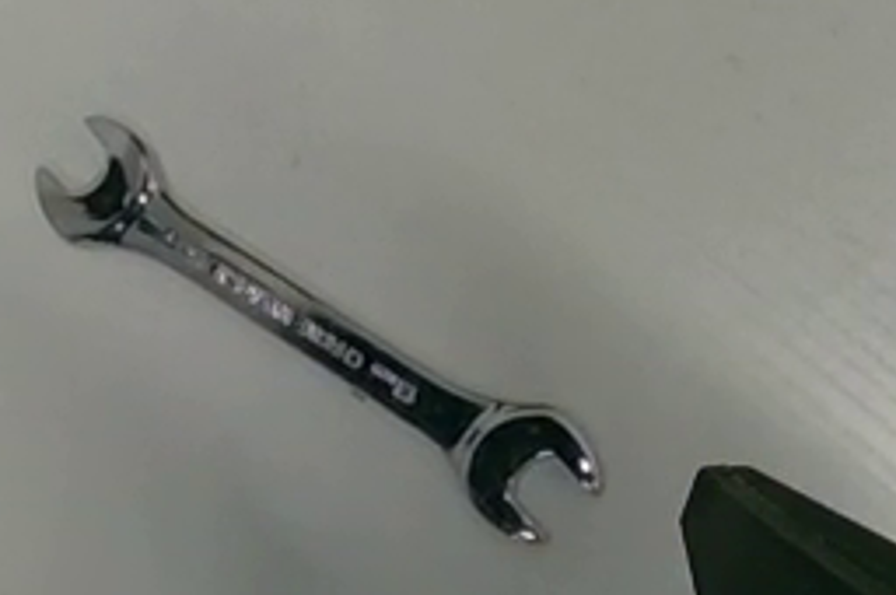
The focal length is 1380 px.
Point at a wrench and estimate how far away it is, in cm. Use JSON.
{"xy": [495, 435], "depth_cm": 29.9}
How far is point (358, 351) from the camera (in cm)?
31.4
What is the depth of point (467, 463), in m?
0.300
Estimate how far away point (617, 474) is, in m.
0.292
